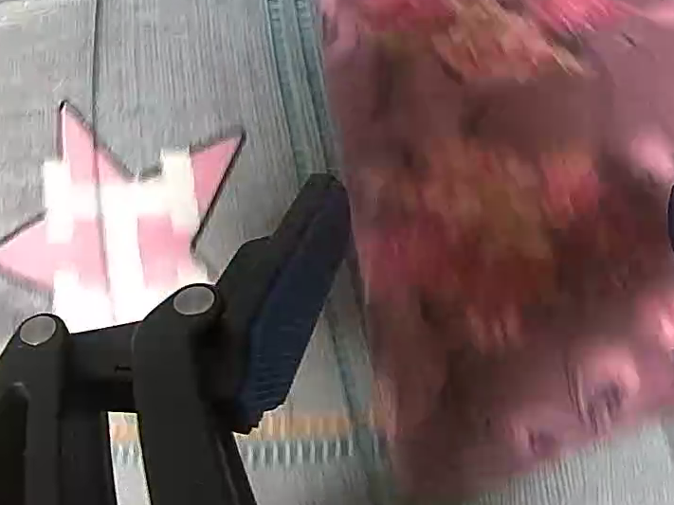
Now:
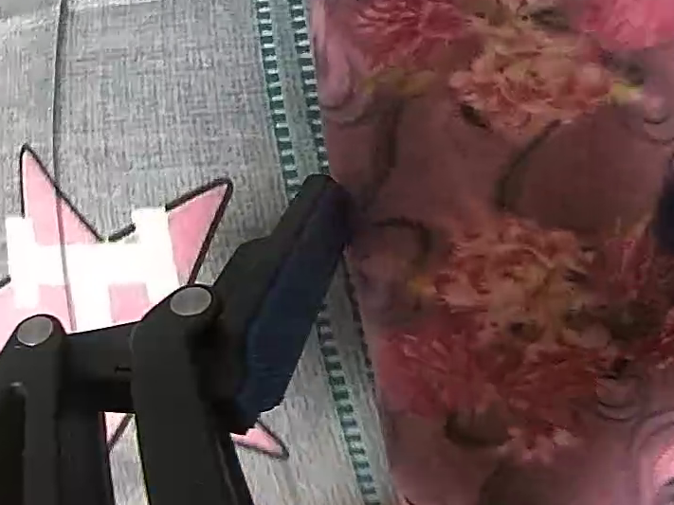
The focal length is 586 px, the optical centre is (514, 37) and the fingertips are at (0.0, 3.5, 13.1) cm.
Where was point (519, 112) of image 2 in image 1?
[476, 70]
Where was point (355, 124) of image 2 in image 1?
[357, 78]
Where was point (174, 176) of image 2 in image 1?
[197, 126]
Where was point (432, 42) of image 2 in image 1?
[422, 18]
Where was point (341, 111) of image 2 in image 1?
[346, 68]
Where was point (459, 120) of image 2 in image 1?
[433, 75]
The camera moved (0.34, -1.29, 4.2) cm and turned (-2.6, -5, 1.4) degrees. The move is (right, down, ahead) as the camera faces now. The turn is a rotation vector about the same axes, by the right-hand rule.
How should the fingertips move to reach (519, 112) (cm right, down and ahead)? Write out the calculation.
Match in image 1: (476, 70)
Lens distortion: small
Without the rotation = (476, 70) rotated by (2.6, 5, -1.4) degrees = (528, 44)
Parallax in y = 44 − 112 = -68 px
Pixels from centre = 44 − 37 = 7 px
Depth = (focal length × move down − pixels from centre × move ahead) / parallax = (586 × (-1.29) − 7 × 4.2) / (-68) = (-755.94 − 29.4) / (-68) = -785.34 / (-68) = 11.5 cm
Right of the camera = (x − centre x) × depth / focal length = (519 − 514) × 11.5 / 586 = 0.1 cm
Down from the camera = (y − centre y) × depth / focal length = (112 − 37) × 11.5 / 586 = 1.5 cm
Offset = (right, down, depth) − fingertips = (0.1, 1.5, 11.5) − (0.0, 3.5, 13.1) = (0.1, -2.0, -1.6) cm
Would the fingertips close on that exact spot? no
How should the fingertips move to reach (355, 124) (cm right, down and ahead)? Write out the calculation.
Match in image 1: (357, 78)
Lens distortion: small
Without the rotation = (357, 78) rotated by (2.6, 5, -1.4) degrees = (412, 54)
Parallax in y = 54 − 124 = -70 px
Pixels from centre = 54 − 37 = 17 px
Depth = (focal length × move down − pixels from centre × move ahead) / parallax = (586 × (-1.29) − 17 × 4.2) / (-70) = (-755.94 − 71.4) / (-70) = -827.34 / (-70) = 11.8 cm
Right of the camera = (x − centre x) × depth / focal length = (355 − 514) × 11.8 / 586 = -3.2 cm
Down from the camera = (y − centre y) × depth / focal length = (124 − 37) × 11.8 / 586 = 1.8 cm
Offset = (right, down, depth) − fingertips = (-3.2, 1.8, 11.8) − (0.0, 3.5, 13.1) = (-3.2, -1.7, -1.3) cm
Would the fingertips close on that exact spot? no
